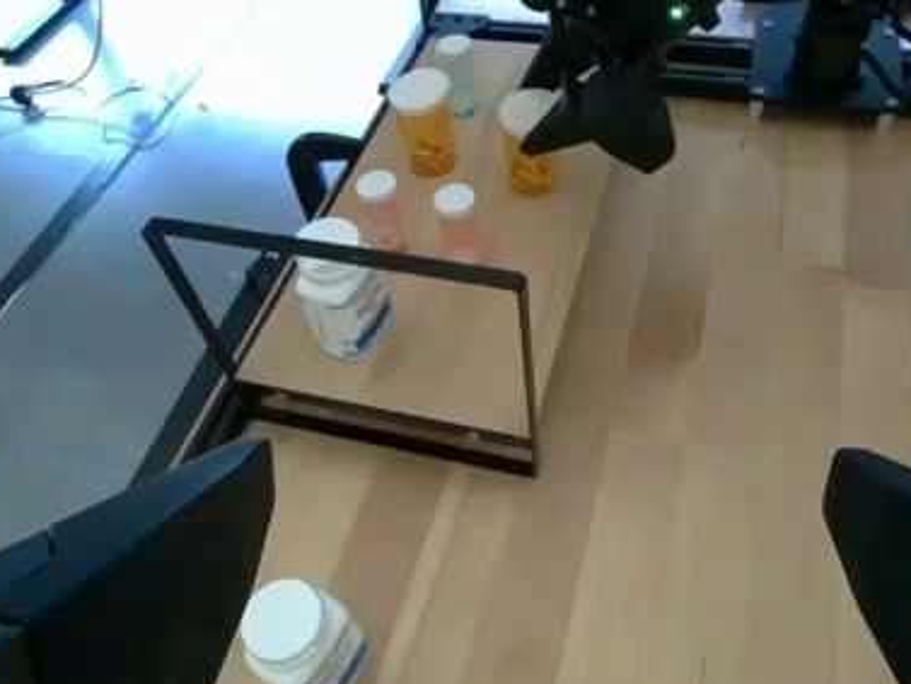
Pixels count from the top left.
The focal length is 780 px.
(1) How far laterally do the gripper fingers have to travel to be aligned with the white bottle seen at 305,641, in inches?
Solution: 3.6 inches left.
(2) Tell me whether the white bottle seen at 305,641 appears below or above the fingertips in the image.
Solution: Below.
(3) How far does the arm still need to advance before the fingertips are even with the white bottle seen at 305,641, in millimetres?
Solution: 194 millimetres.
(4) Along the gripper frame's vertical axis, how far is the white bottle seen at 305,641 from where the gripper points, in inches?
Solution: 7.7 inches down.
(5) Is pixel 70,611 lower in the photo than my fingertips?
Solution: Yes.
